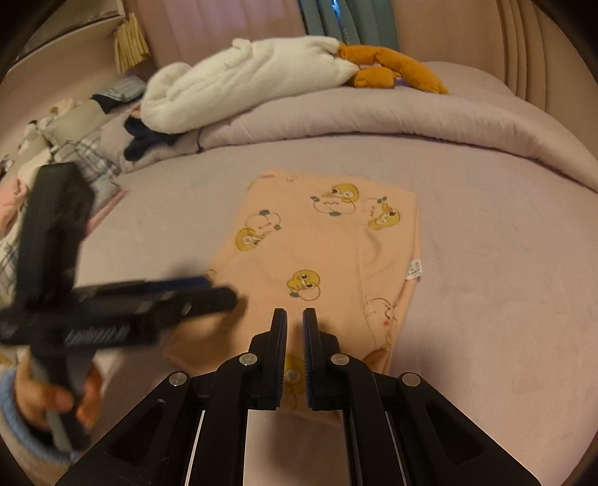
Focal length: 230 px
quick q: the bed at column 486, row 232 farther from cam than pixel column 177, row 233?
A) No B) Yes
A) No
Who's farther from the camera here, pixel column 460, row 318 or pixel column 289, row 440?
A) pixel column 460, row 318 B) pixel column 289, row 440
A) pixel column 460, row 318
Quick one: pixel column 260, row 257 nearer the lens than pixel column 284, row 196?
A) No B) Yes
B) Yes
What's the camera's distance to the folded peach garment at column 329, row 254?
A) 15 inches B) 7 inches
B) 7 inches
